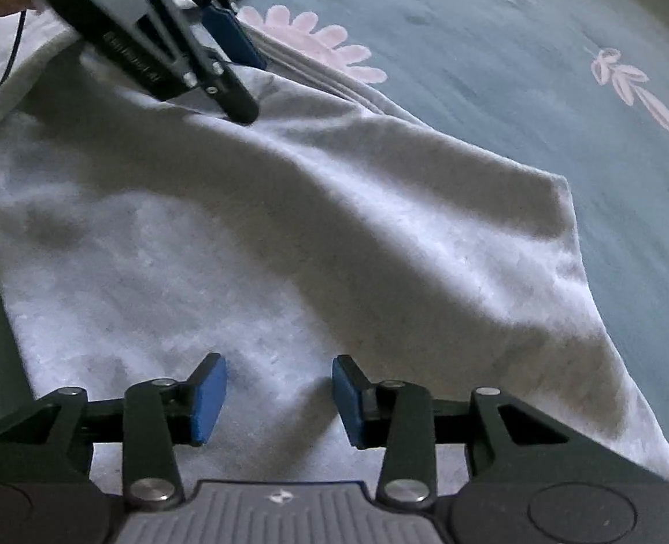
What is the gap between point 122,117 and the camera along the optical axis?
222 mm

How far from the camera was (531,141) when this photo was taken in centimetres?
25.0

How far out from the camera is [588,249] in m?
0.222

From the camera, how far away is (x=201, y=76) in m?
0.192

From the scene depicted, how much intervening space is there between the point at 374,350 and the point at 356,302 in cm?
2.4

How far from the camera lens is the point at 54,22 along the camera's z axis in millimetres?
272

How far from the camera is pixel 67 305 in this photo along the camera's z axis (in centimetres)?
18.2

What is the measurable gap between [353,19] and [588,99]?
19.3cm

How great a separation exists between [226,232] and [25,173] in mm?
141

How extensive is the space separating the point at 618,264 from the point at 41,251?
0.330 meters

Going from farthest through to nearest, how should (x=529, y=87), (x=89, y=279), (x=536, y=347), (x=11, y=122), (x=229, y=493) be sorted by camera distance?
1. (x=529, y=87)
2. (x=11, y=122)
3. (x=89, y=279)
4. (x=536, y=347)
5. (x=229, y=493)

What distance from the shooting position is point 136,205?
0.205m

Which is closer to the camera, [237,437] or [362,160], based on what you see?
[237,437]

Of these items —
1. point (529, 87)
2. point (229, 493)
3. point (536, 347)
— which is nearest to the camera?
point (229, 493)

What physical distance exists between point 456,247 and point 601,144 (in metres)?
0.167

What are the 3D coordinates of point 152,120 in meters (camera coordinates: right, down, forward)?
(-0.102, -0.087, 0.219)

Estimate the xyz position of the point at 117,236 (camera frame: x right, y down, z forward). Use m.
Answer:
(-0.109, -0.018, 0.197)

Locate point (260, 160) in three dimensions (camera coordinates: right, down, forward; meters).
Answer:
(-0.036, -0.056, 0.209)

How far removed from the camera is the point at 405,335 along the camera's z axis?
7.30 inches

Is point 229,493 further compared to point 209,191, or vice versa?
point 209,191

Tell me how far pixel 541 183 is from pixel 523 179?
11mm

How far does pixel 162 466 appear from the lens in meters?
0.062

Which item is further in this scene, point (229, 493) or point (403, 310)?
point (403, 310)
